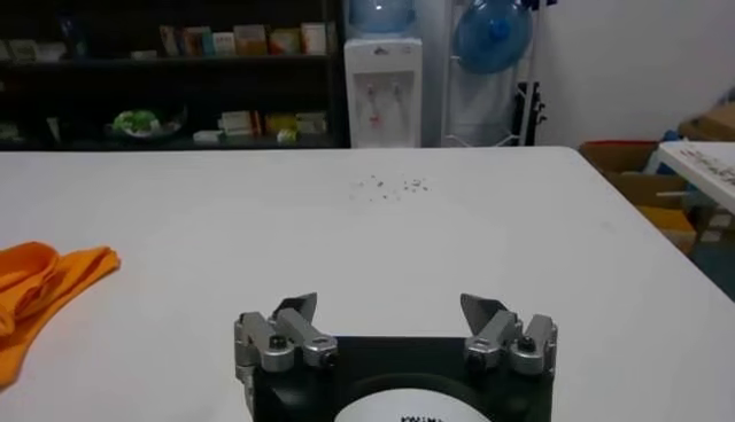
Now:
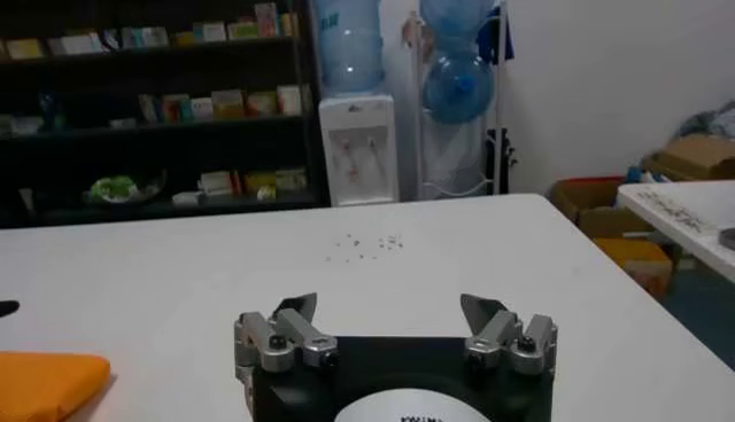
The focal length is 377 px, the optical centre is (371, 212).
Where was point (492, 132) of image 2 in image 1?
[523, 85]
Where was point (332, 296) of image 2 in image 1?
[353, 232]
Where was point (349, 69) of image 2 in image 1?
[378, 7]
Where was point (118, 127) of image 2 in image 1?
[140, 59]
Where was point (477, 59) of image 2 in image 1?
[516, 2]
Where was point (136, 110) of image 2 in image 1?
[157, 42]
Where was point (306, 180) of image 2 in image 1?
[326, 125]
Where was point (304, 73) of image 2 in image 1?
[330, 10]
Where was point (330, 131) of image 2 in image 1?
[354, 74]
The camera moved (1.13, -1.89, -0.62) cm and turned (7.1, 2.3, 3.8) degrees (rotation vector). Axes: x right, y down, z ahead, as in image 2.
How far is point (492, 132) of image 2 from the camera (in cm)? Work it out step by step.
Same point in image 1: (523, 85)
Lens distortion: small
With the camera's turn undone = (523, 85) rotated by (-7.1, -2.3, -3.8) degrees = (494, 128)
Shift in y = 128 - 132 = -4 px, too small to triangulate
Estimated depth ≈ 179.4 cm
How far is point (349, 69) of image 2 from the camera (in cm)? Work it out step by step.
Same point in image 1: (378, 7)
Lens distortion: small
With the camera's turn undone = (378, 7) rotated by (-7.1, -2.3, -3.8) degrees = (352, 64)
Shift in y = 64 - 69 = -5 px, too small to triangulate
Estimated depth ≈ 152.4 cm
